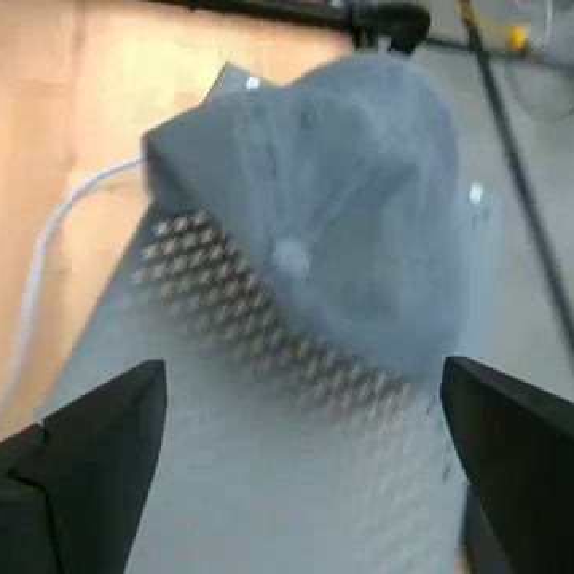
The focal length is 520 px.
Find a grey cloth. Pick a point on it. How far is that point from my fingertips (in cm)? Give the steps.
Where the fingertips would meet: at (300, 380), depth ≈ 10.9 cm
Grey cloth: at (316, 161), depth ≈ 19.8 cm
Ahead = object depth − fingertip depth = 19.8 − 10.9 = 8.9 cm
Right of the fingertips ≈ 1.5 cm
Down from the fingertips ≈ -6.9 cm
Distance = √(ahead² + right² + down²) = √(8.9² + 1.5² + (-6.9)²) = 11.4 cm
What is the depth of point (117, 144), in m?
0.450
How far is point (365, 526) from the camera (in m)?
0.243
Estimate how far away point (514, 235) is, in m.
1.812
